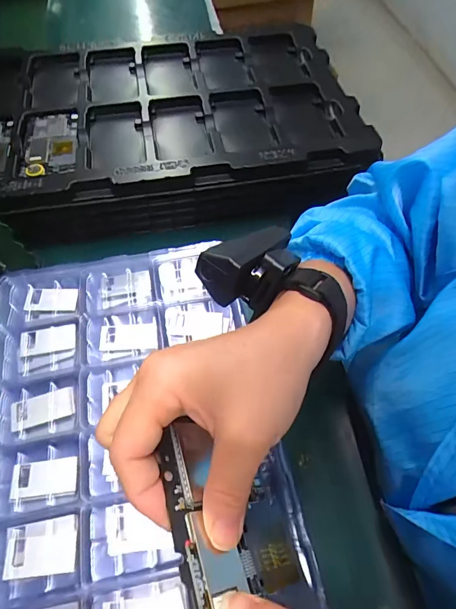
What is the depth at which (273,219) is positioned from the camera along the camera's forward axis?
0.53 m

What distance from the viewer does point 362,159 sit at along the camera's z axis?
462mm

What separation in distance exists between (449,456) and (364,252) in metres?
0.13

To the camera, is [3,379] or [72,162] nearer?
[3,379]

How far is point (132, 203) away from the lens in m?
0.46

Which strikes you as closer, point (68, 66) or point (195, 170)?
point (195, 170)

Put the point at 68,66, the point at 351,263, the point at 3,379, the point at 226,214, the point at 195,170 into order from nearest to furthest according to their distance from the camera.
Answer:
1. the point at 351,263
2. the point at 3,379
3. the point at 195,170
4. the point at 226,214
5. the point at 68,66

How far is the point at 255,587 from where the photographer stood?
169 millimetres

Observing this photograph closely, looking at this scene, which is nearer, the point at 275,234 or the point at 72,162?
the point at 275,234

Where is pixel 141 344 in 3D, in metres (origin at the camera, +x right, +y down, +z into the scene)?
(-0.070, 0.032, 0.309)

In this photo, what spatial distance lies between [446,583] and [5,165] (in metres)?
0.57

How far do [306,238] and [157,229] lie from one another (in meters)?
0.30

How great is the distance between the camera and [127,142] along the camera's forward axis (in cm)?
53.6

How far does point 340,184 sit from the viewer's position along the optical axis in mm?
493

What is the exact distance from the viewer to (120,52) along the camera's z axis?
56.4cm

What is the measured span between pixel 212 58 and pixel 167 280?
461 millimetres

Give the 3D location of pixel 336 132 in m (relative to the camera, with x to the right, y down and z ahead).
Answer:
(0.141, -0.222, 0.493)

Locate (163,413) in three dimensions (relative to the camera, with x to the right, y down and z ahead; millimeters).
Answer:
(-28, 48, 167)

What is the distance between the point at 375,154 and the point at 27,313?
0.42 metres

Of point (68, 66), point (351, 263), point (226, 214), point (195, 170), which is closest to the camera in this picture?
point (351, 263)

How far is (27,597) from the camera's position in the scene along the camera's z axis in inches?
9.13

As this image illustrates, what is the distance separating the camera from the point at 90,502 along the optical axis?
251 millimetres

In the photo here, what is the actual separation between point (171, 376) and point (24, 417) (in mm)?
175
